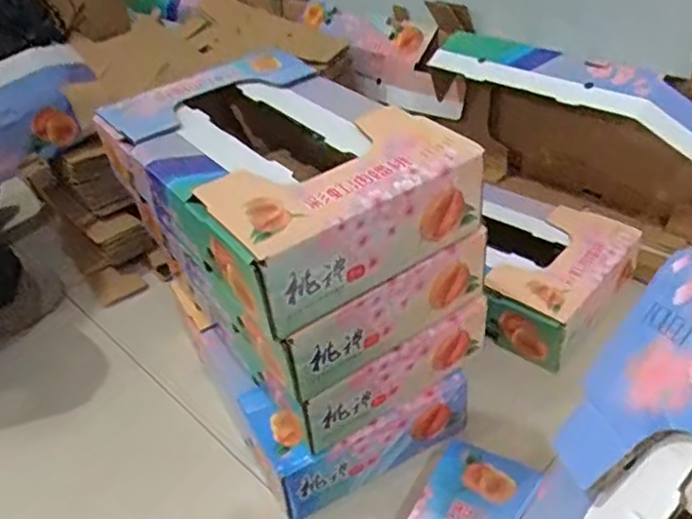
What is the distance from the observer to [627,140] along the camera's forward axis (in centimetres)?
106.9

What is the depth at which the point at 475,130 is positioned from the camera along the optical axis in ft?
4.148

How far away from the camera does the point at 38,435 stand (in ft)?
2.799

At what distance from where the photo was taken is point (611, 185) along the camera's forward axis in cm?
113.7

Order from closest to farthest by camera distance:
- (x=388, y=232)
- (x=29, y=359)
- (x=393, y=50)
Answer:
(x=388, y=232)
(x=29, y=359)
(x=393, y=50)

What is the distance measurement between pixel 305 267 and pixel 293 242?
0.026m

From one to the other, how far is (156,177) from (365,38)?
3.074ft

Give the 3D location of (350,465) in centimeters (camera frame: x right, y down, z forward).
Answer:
(0.5, 23.3, 72.8)

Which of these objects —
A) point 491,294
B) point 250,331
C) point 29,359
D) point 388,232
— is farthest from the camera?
point 29,359

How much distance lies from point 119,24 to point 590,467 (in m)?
2.272

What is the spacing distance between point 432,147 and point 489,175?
69.8 centimetres

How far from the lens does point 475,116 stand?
4.116 feet

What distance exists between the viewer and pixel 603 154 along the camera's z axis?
1112mm

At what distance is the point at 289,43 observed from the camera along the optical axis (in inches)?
58.50

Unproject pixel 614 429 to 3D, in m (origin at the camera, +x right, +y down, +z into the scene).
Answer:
(0.134, 0.085, 0.323)

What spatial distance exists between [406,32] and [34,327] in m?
0.909

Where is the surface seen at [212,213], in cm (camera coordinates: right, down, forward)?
(-11.4, -4.0, 55.0)

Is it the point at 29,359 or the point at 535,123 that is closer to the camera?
the point at 29,359

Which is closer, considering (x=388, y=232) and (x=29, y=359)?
(x=388, y=232)

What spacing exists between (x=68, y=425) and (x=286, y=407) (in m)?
0.341

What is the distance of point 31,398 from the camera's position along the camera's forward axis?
3.228 feet

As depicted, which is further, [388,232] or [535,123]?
[535,123]

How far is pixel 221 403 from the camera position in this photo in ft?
2.941
